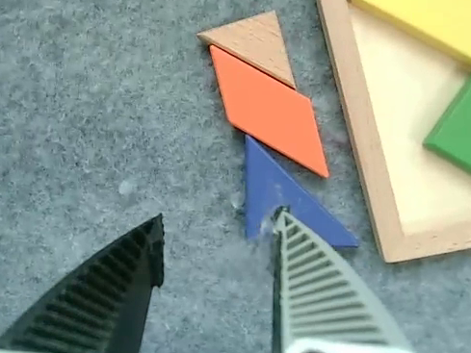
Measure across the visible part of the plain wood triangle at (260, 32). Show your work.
Real size ≈ 2.3 cm
Endpoints: (246, 61), (272, 11)
Size in pixels = sqrt((272 - 246)^2 + (61 - 11)^2) = 56 px
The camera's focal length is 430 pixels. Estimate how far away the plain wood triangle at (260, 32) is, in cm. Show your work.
Distance = focal length * real size / size in pixels = 430 * 2.3 / 56 = 17.7 cm
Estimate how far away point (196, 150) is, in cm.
19.8
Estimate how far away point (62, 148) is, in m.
0.209
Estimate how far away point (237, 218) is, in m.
0.196
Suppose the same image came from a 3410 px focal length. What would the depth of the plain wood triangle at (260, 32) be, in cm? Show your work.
Distance = focal length * real size / size in pixels = 3410 * 2.3 / 56 = 140.1 cm
